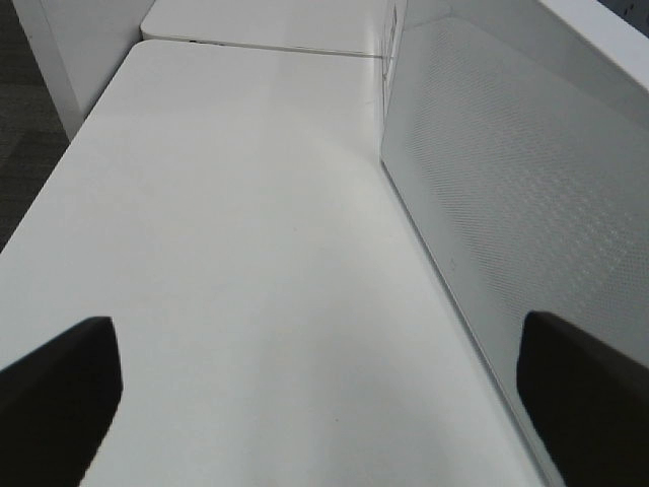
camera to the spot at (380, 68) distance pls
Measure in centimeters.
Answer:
68.6 cm
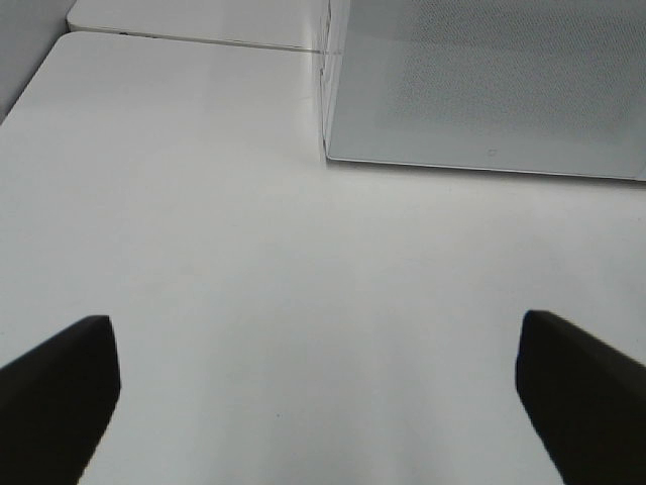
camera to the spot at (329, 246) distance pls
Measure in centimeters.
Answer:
47.7 cm
